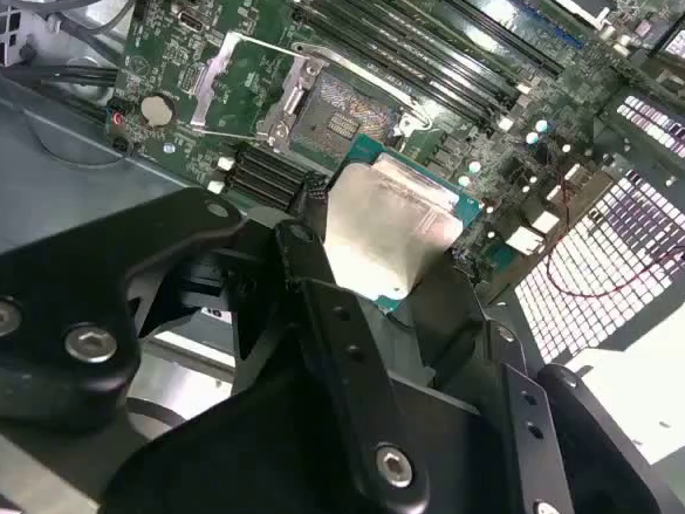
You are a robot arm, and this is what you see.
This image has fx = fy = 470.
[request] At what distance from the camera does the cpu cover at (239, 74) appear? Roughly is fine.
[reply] It's 0.30 metres away.
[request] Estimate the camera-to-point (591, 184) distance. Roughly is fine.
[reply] I'd estimate 0.31 metres.
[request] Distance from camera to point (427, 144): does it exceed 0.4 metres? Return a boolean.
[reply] False
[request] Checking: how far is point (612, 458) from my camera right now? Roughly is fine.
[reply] Roughly 0.09 metres from the viewpoint.
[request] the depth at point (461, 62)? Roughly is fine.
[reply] That's 0.29 metres.
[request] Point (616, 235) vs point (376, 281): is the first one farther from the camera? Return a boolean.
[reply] True
